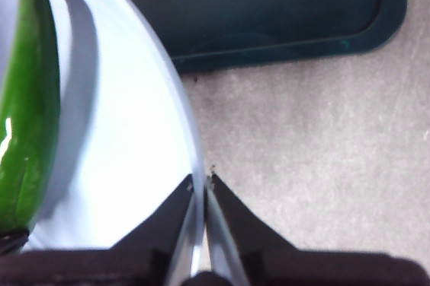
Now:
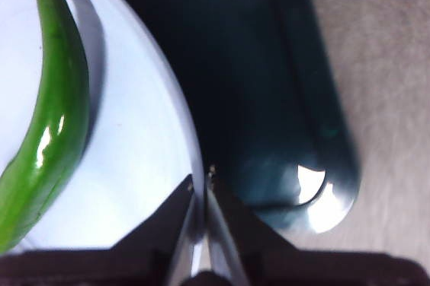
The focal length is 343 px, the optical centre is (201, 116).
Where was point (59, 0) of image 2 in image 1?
moved
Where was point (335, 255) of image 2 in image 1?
on the gripper
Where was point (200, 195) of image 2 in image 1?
on the gripper
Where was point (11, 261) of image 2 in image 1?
on the gripper
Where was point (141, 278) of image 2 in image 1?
on the gripper
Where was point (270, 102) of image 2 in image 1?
out of view
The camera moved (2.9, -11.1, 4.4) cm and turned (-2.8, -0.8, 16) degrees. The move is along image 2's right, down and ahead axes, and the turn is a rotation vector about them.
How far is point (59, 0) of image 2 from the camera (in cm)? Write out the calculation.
Match in image 1: it moved, so can't triangulate
Depth by eye ~ 14.4 cm
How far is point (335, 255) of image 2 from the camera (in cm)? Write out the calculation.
Match in image 1: it moves with the camera, so can't triangulate
Depth by eye ~ 5.8 cm
